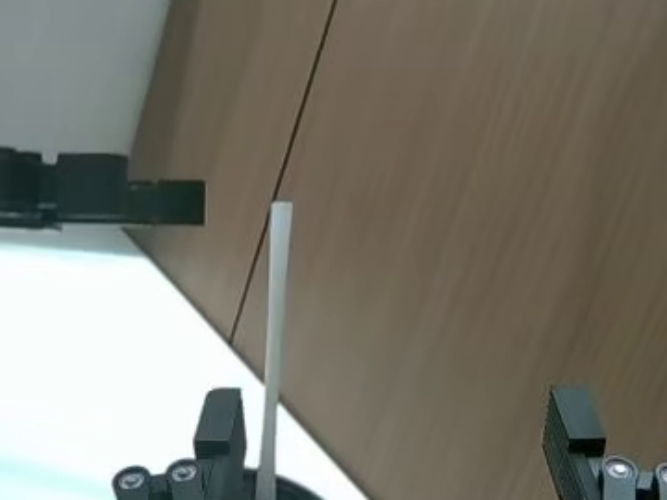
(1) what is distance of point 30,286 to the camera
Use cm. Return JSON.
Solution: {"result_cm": 69.8}
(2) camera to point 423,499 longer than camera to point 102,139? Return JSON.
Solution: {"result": false}
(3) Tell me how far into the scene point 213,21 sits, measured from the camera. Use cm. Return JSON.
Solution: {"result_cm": 76.6}
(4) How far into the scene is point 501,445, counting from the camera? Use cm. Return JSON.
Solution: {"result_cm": 41.0}
